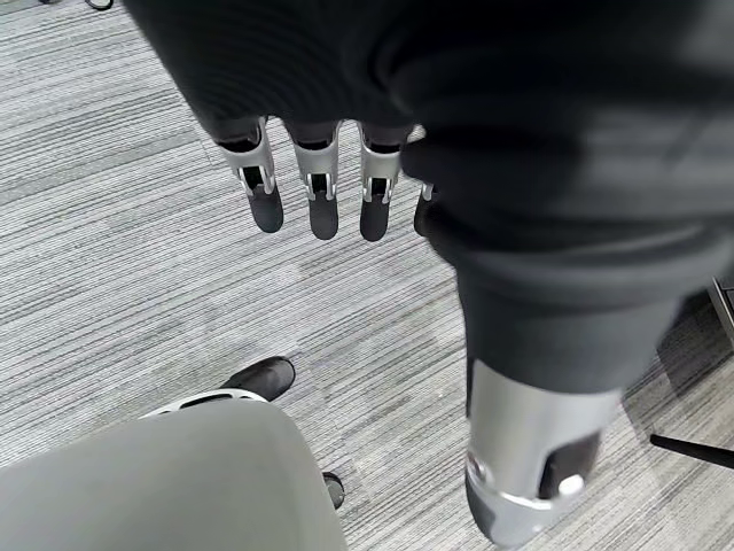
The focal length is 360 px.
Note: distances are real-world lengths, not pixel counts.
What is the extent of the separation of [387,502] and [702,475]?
0.713 meters

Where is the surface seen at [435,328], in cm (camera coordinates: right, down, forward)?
(11.4, 5.7, 65.3)

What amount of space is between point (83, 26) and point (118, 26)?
0.180 feet

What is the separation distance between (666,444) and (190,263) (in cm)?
96.3

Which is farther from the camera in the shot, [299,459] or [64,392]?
[64,392]

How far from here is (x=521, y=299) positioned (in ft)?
0.199

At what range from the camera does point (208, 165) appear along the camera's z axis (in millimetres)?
611

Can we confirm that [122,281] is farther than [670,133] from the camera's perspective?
Yes

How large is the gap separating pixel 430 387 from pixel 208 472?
0.521 m

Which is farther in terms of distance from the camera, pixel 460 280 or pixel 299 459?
pixel 299 459

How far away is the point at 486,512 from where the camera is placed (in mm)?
92

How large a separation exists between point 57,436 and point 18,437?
0.162 ft

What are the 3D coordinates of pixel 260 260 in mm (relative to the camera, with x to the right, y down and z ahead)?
(-189, -64, 615)

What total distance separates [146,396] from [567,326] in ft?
2.158

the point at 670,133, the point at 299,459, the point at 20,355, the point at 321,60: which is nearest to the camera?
the point at 670,133

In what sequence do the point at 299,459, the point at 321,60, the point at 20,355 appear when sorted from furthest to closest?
the point at 20,355 > the point at 299,459 > the point at 321,60

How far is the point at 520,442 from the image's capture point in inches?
3.00

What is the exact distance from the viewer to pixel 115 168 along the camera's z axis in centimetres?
58.3

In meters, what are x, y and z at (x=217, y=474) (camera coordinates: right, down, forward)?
(-0.067, 0.077, 0.158)

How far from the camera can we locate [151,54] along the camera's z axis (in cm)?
60.3

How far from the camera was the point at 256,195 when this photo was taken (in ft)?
0.507

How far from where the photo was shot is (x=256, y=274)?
613mm

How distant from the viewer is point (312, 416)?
23.81 inches
